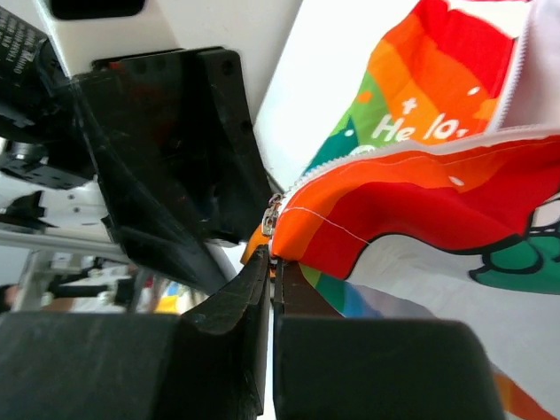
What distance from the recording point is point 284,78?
26.59 inches

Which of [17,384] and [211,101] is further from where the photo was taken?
[211,101]

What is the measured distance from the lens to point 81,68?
0.163 metres

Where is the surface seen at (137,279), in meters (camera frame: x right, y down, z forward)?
(-0.519, 0.254, 1.281)

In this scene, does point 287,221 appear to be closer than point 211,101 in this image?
Yes

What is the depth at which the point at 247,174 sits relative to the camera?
0.183 meters

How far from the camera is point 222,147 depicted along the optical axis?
19.0cm

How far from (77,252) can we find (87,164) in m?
0.529

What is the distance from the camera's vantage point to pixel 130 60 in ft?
0.540

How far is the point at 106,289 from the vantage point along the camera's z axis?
1284 millimetres

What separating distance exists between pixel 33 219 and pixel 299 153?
0.387 m

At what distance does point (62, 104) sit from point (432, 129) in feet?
0.870

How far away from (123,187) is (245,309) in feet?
0.374

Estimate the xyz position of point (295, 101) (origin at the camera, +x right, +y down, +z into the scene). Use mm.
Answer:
(28, -193, 618)

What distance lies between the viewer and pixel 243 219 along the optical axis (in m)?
0.199

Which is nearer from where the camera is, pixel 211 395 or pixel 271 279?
pixel 211 395

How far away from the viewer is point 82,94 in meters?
0.147

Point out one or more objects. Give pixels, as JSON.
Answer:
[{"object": "slider", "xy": [269, 213]}]
